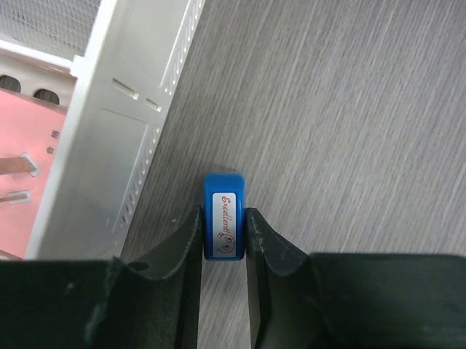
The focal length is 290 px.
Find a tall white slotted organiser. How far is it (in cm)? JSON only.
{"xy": [117, 85], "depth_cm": 10.1}
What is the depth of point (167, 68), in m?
0.144
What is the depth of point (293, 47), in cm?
16.8
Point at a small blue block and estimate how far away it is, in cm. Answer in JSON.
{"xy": [223, 185], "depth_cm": 12.6}
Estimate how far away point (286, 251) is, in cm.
8.7
